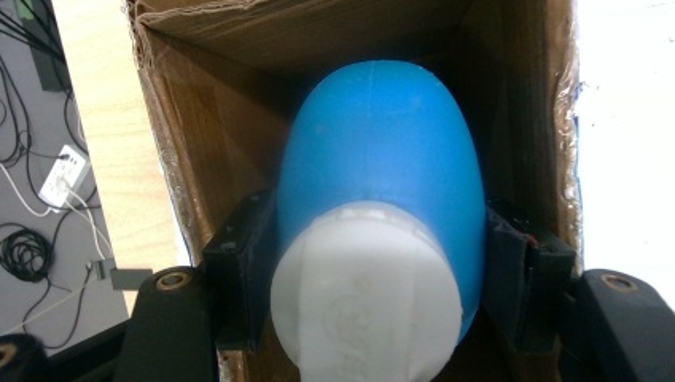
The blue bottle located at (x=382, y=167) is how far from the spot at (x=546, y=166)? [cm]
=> 4.1
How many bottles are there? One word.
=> One
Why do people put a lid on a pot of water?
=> To make it boil faster
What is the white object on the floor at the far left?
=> It is a power strip with cables plugged into it.
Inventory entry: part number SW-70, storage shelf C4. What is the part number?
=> The part number is SW-70.
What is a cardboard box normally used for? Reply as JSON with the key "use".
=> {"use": "storing or shipping items"}
